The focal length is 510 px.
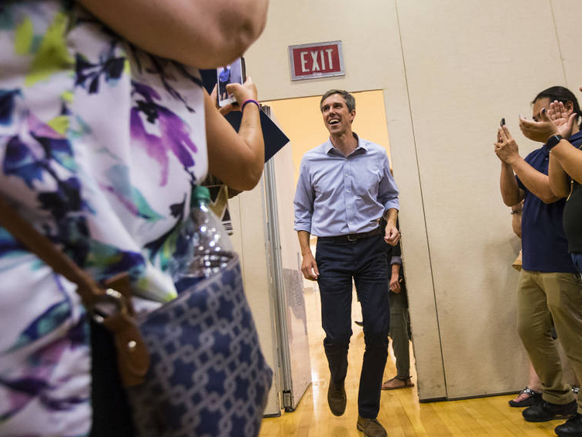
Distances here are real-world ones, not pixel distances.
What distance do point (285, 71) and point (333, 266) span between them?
1.49 metres

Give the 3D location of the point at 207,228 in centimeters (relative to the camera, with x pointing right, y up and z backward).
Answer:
(-9, -1, -56)

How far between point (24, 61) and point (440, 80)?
3248 mm

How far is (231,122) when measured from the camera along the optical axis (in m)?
1.03

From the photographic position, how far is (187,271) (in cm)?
51

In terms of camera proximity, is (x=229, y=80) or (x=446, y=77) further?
(x=446, y=77)

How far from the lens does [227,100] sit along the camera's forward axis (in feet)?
3.13

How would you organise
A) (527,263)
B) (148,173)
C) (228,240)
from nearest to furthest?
(148,173) < (228,240) < (527,263)

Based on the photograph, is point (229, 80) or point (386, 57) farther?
point (386, 57)

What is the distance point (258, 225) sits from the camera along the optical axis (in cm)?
332

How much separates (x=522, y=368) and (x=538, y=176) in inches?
55.7

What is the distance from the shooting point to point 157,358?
405mm

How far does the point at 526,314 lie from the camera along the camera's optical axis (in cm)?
250

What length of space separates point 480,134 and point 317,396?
2.12 metres

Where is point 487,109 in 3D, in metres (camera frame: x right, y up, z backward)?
(1.30, 0.72, -3.25)

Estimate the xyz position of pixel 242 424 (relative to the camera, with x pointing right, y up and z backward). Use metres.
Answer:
(-0.04, -0.18, -0.46)

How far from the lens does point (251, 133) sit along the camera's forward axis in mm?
798

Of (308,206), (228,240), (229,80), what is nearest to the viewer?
(228,240)

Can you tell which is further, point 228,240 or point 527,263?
point 527,263

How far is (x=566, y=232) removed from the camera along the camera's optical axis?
167 cm

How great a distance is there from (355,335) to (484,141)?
165 inches

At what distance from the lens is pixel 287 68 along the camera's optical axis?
3.45 m

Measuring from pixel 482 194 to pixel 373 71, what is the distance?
109cm
